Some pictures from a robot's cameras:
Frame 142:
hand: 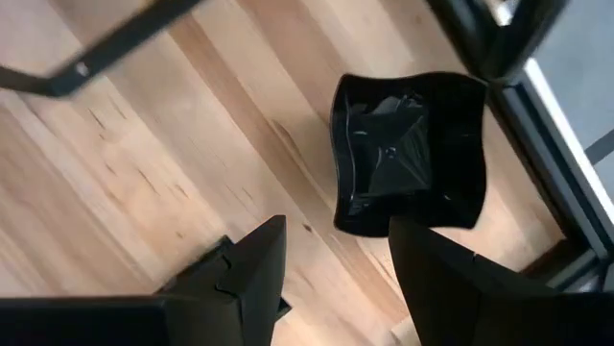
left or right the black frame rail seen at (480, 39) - right
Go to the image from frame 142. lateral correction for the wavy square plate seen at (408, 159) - right
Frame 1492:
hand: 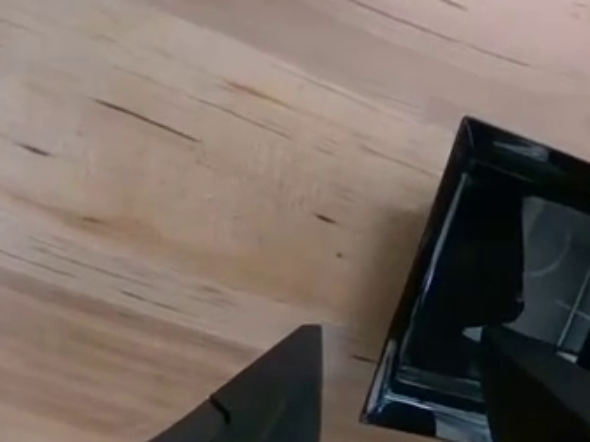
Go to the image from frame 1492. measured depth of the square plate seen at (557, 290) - 12.9 cm
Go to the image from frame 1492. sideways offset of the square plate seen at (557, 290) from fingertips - 3.5 cm right
